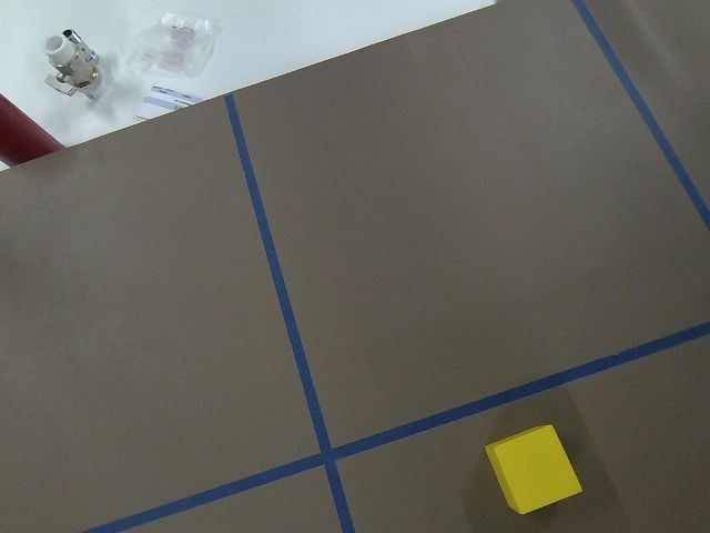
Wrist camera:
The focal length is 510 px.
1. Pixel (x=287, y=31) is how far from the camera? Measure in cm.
69.2 cm.
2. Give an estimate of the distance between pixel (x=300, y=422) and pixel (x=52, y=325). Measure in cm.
27.3 cm.
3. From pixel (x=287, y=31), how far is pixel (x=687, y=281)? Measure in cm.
56.0 cm.
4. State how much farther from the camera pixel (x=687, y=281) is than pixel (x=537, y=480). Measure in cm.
8.0 cm.
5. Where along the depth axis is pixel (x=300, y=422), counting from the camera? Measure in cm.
46.4 cm.
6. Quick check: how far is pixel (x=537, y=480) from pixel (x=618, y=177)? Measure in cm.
29.9 cm.
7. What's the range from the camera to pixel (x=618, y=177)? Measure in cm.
50.1 cm.
